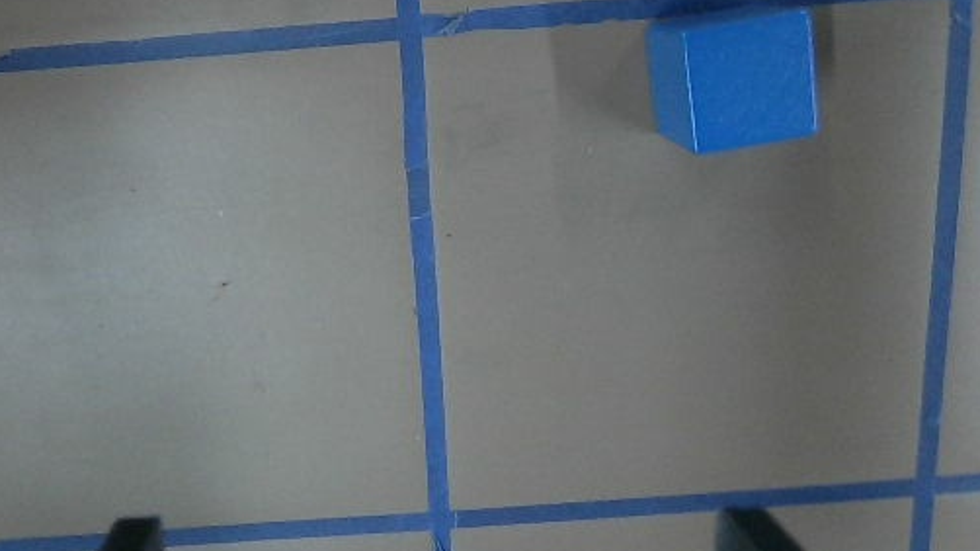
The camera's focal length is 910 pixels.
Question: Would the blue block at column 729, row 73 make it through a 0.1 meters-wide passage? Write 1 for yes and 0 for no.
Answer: 1

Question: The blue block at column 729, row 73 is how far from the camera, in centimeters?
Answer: 34 centimeters.

